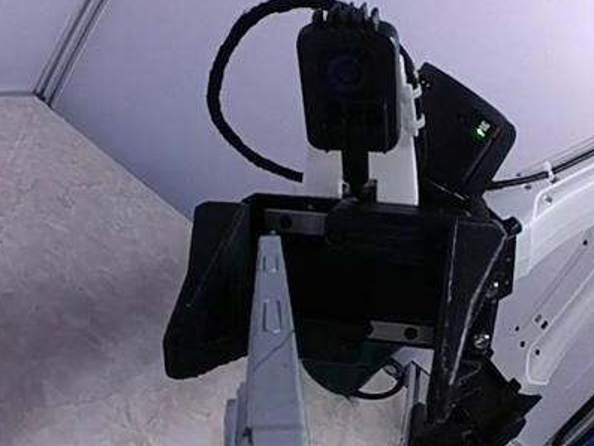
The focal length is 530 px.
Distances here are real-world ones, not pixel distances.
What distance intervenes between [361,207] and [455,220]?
0.04 metres

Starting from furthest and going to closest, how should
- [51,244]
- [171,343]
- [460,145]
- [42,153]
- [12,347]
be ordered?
[42,153] → [51,244] → [12,347] → [460,145] → [171,343]

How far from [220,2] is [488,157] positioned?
57.5 centimetres

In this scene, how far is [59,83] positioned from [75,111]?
2.34 inches

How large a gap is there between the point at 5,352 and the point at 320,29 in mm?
316

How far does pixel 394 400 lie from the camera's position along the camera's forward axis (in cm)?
63.0

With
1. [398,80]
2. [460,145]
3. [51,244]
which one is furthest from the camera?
[51,244]

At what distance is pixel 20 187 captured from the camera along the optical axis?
0.52m

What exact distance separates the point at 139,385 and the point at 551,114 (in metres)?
0.59

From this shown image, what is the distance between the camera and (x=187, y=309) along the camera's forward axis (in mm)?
157

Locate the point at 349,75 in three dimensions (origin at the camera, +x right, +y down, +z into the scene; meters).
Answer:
(0.019, -0.052, 0.182)

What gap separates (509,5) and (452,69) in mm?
122

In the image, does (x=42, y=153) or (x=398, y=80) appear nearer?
(x=398, y=80)

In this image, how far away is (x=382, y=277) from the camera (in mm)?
213

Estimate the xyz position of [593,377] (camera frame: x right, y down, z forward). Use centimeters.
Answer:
(45.2, 22.9, 69.2)

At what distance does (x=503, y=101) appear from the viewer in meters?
0.65

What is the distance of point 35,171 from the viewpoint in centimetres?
56.6

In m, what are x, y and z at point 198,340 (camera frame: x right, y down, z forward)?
(-0.030, 0.036, 0.156)

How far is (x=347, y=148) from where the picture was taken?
19.9 cm

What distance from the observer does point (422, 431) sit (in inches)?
22.87

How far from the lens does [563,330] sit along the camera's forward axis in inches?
18.60

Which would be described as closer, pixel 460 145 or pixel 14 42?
pixel 460 145

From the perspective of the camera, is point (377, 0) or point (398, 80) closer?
point (398, 80)
